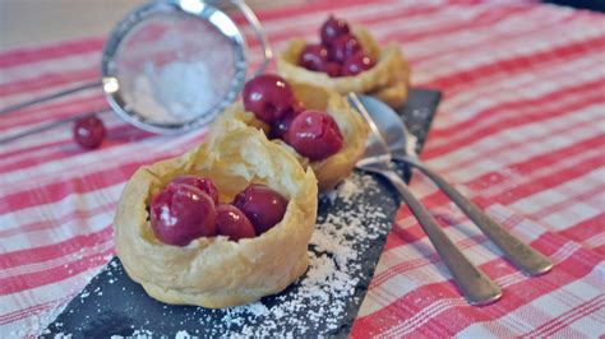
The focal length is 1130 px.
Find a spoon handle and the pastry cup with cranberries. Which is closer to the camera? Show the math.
Spoon handle: pixel (490, 227), depth ≈ 41.9 cm
Pastry cup with cranberries: pixel (221, 254), depth ≈ 36.0 cm
Comparison: 36.0 < 41.9
Closer to the camera: pastry cup with cranberries
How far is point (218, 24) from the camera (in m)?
0.540
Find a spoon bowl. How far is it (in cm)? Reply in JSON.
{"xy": [391, 128], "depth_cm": 48.7}
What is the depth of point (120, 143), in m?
0.508
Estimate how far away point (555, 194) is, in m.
0.464
